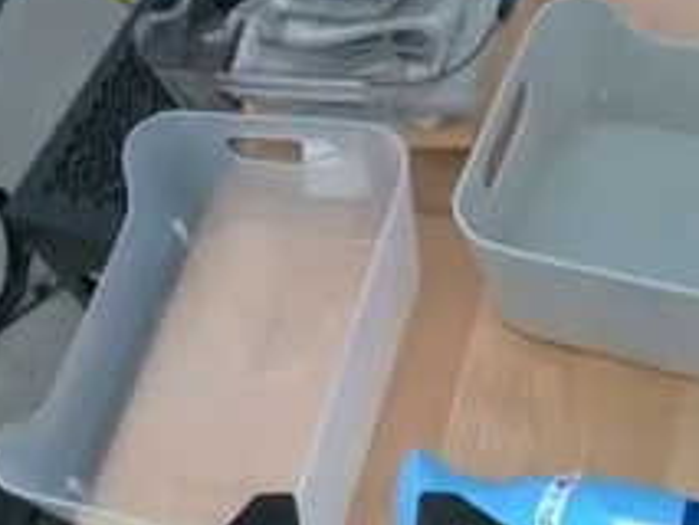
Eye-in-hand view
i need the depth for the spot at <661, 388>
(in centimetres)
46cm

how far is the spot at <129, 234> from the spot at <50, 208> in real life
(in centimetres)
49cm

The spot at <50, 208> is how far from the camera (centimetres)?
96cm

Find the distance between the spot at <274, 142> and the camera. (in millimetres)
507mm

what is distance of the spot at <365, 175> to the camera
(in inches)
20in

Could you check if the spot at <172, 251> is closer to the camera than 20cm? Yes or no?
no

